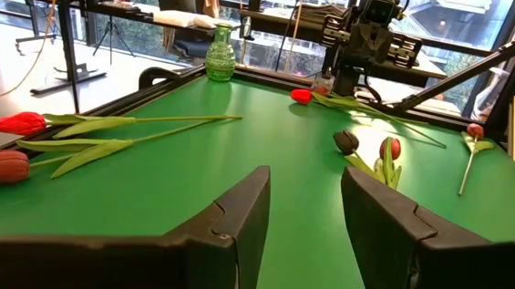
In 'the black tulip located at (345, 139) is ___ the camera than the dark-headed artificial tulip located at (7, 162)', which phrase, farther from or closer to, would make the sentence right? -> farther from
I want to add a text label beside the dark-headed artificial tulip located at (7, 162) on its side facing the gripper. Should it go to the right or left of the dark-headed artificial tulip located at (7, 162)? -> right
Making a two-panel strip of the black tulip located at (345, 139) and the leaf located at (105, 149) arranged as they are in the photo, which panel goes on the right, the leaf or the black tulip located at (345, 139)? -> the black tulip
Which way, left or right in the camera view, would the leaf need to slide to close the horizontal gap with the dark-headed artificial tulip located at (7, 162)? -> left
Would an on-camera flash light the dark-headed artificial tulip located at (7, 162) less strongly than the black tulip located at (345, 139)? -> no
